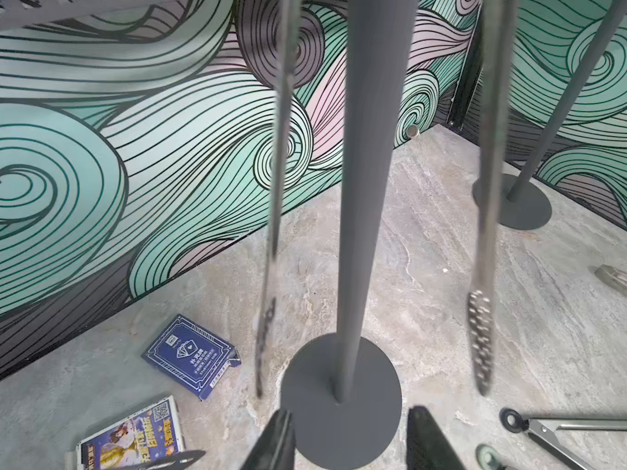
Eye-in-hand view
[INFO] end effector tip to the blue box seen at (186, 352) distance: 34 centimetres
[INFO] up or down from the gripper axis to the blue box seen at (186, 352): down
